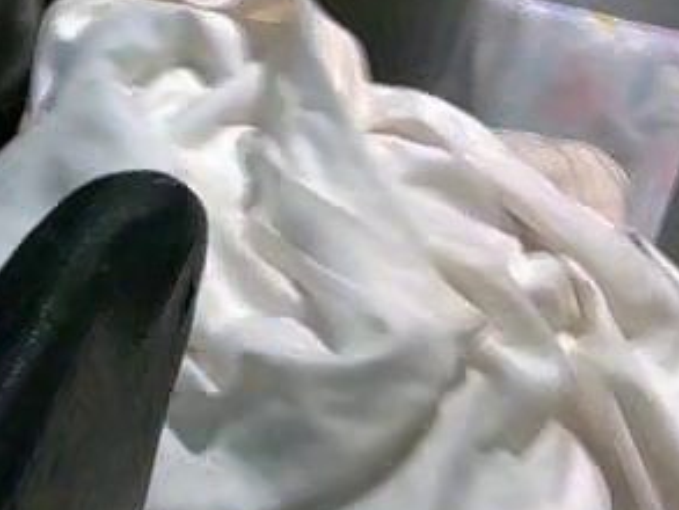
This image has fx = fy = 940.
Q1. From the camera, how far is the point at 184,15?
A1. The camera is 13.8 in from the point at 184,15.

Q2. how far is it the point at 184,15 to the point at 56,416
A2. Somewhere around 11.9 in.

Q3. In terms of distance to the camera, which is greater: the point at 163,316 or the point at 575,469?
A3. That's the point at 575,469.

